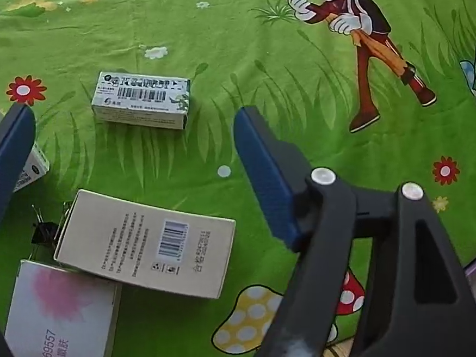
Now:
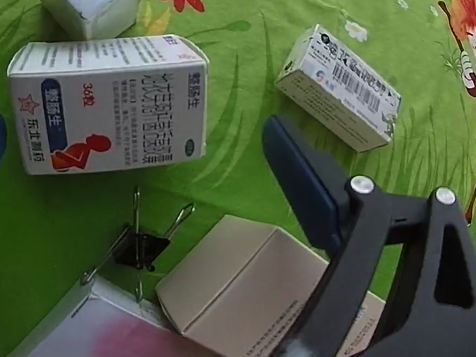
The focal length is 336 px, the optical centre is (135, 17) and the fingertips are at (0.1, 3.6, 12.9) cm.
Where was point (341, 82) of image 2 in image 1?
[126, 97]
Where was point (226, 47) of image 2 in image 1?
[63, 112]
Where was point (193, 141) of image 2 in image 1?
[35, 166]
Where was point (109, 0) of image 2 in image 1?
out of view
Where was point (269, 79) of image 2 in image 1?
[95, 117]
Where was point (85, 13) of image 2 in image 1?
out of view
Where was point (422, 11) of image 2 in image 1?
out of view
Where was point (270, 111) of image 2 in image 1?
[102, 134]
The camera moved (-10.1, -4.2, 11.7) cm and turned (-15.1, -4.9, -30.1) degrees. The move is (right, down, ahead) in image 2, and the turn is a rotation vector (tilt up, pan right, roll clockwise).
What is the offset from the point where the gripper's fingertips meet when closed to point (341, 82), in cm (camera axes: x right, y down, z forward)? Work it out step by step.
In image 1: (126, 97)
Lens distortion: too large to triangulate
Estimated depth ≈ 14.3 cm
Right of the camera ≈ 10.3 cm
Down from the camera ≈ 3.2 cm
From the fingertips = (right, down, depth) − fingertips = (10.3, 3.2, 14.3) − (0.1, 3.6, 12.9) = (10.2, -0.4, 1.4) cm
Between the fingers? no
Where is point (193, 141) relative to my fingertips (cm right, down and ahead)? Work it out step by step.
In image 1: (35, 166)
Lens distortion: too large to triangulate
Estimated depth ≈ 11.6 cm
Right of the camera ≈ 2.1 cm
Down from the camera ≈ 4.5 cm
From the fingertips = (right, down, depth) − fingertips = (2.1, 4.5, 11.6) − (0.1, 3.6, 12.9) = (2.0, 0.9, -1.3) cm
Between the fingers? maybe
